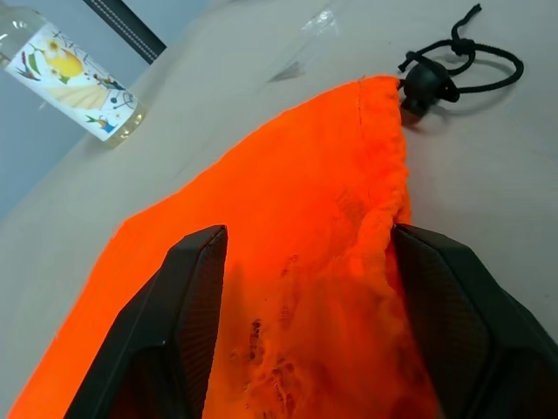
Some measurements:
greater camera distance (the spot at pixel <308, 195>, the spot at pixel <404, 271>): spot at pixel <308, 195>
the spot at pixel <382, 173> distance from viewpoint (cm): 11
farther from lens, the spot at pixel <379, 312> or the spot at pixel <359, 196>: spot at pixel <359, 196>
the spot at pixel <104, 102>-the spot at pixel <530, 72> closer to camera: spot at pixel <530, 72>
the spot at pixel <308, 195> to the spot at pixel <359, 196> straight line (cm): 2
